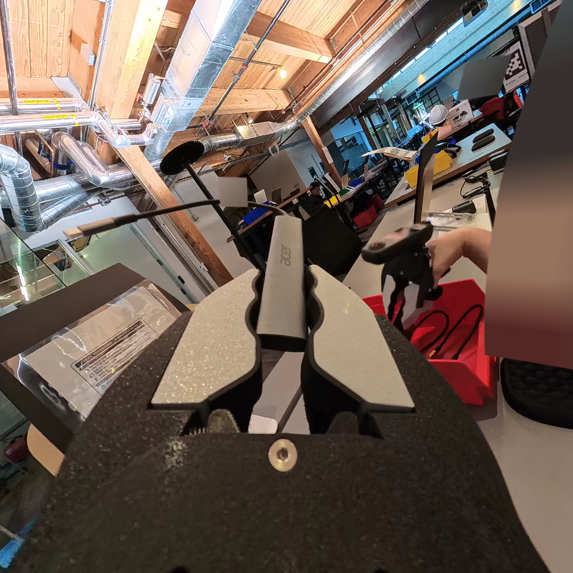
Query: Please report the distance between the lens and pixel (186, 47).
A: 7.2 feet
B: 3.9 feet
Result: A
Query: Find the depth of the plastic-covered sheet located at (93, 350).
A: 1.4 feet
B: 2.1 feet
Result: A
Query: What's the distance to the grey hub located at (283, 297) from the camera position?
A: 0.2 feet
B: 0.4 feet
C: 0.1 feet
Result: B
Query: In this picture, how far from the camera is the free plug located at (89, 230)?
A: 3.8 feet
B: 7.3 feet
Result: B
Query: Pixel (466, 168) vs pixel (72, 53): is the first one nearer the camera?
A: No
B: Yes
Result: B
Query: Is pixel (193, 473) further back in the scene than pixel (18, 290)?
A: No
B: Yes
Result: A
Query: Of the two, pixel (200, 72) and pixel (321, 404), which one is farther back?
A: pixel (200, 72)
B: pixel (321, 404)
Result: A
